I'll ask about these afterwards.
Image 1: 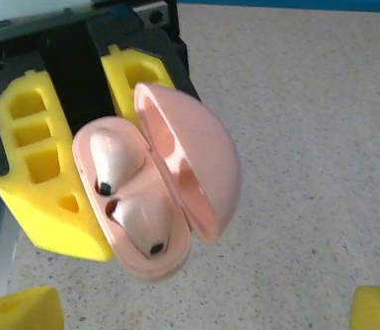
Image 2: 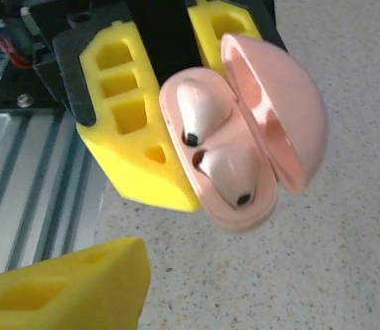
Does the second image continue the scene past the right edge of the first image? No
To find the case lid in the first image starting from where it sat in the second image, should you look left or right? Left
